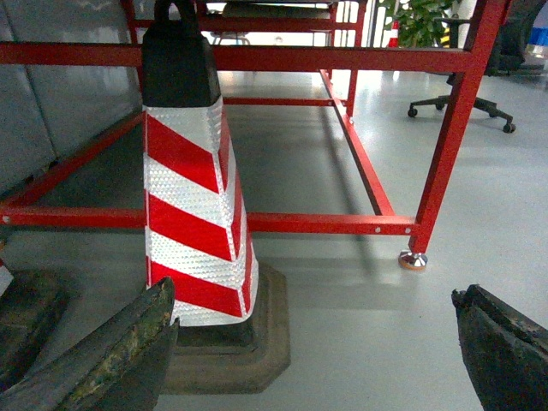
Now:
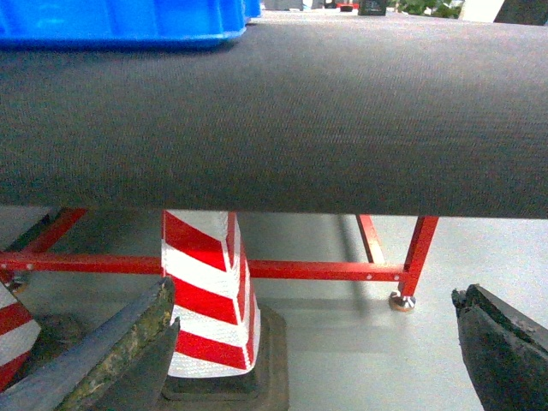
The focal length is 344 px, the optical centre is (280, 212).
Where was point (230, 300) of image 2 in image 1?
[223, 229]
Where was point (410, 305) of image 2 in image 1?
[422, 263]
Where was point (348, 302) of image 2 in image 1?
[354, 261]
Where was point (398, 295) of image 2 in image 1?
[408, 254]
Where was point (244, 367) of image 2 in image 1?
[239, 314]
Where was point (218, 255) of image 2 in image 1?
[209, 172]
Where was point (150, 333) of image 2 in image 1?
on the gripper
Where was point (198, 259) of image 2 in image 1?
[185, 177]
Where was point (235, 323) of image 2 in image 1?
[229, 258]
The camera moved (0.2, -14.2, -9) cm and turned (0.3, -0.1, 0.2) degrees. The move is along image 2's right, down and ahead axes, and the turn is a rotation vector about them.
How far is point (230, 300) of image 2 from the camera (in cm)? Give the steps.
Match in image 1: (223, 229)
Lens distortion: small
Corrected for the turn = (223, 229) rotated by (-0.3, 0.1, -0.2) degrees = (224, 231)
Shift in y = 231 - 300 = -69 px
Pixels from centre = 231 - 212 = 19 px
Depth = (focal length · move down - pixels from centre · move ahead) / shift = (344 · (-14.2) - 19 · (-9)) / (-69) = (-4884.8 - (-171)) / (-69) = -4713.8 / (-69) = 68.3 cm
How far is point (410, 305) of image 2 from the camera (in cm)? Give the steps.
Match in image 1: (422, 263)
Lens distortion: small
Corrected for the turn = (422, 263) rotated by (-0.3, 0.1, -0.2) degrees = (423, 264)
Shift in y = 264 - 305 = -41 px
Pixels from centre = 264 - 212 = 52 px
Depth = (focal length · move down - pixels from centre · move ahead) / shift = (344 · (-14.2) - 52 · (-9)) / (-41) = (-4884.8 - (-468)) / (-41) = -4416.8 / (-41) = 107.7 cm
